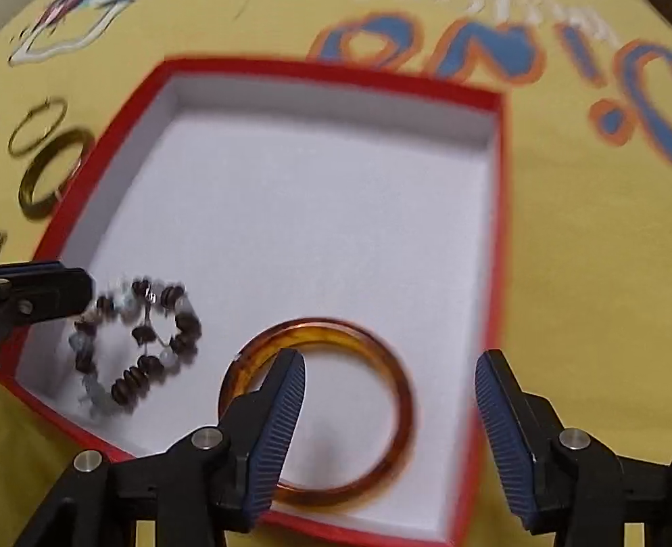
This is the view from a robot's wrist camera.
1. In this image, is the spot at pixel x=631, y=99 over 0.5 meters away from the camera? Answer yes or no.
No
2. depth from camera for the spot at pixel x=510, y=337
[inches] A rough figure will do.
Roughly 6 inches
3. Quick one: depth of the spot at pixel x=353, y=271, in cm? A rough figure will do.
Roughly 19 centimeters
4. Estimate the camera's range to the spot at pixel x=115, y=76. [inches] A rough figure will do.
Roughly 12 inches
